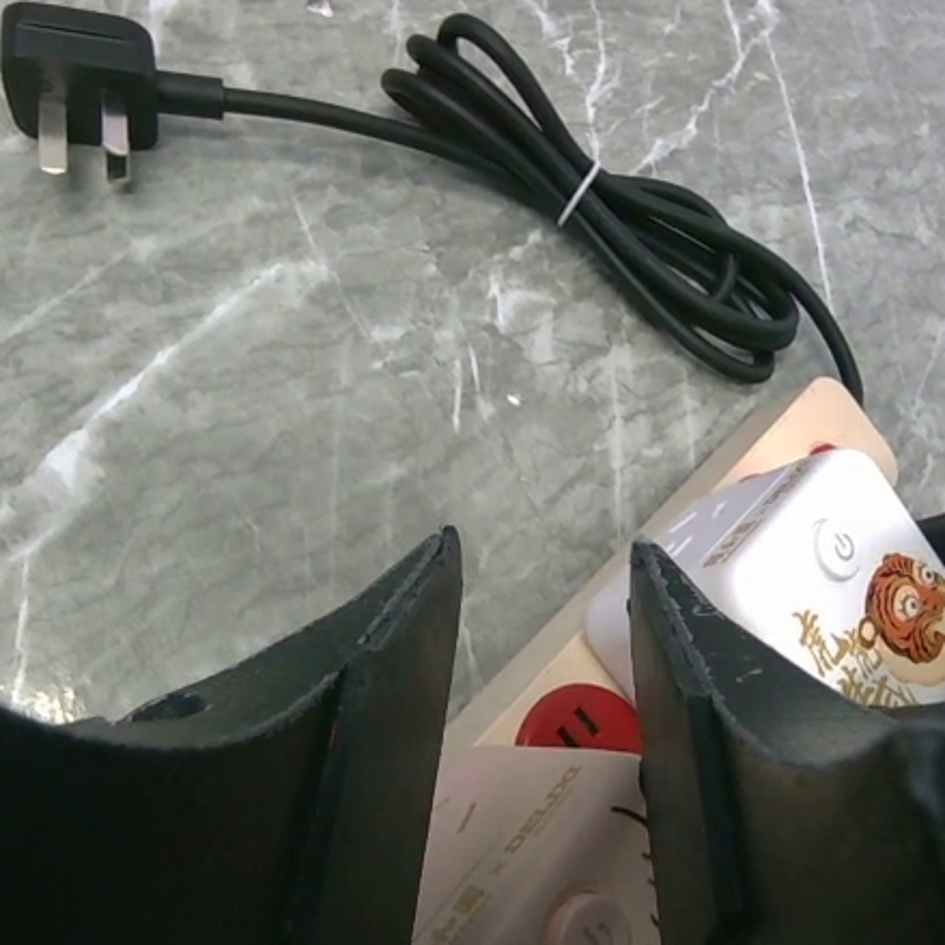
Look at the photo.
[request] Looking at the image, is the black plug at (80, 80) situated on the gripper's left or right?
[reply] left
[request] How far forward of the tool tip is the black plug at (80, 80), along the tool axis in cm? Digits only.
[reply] 12.9
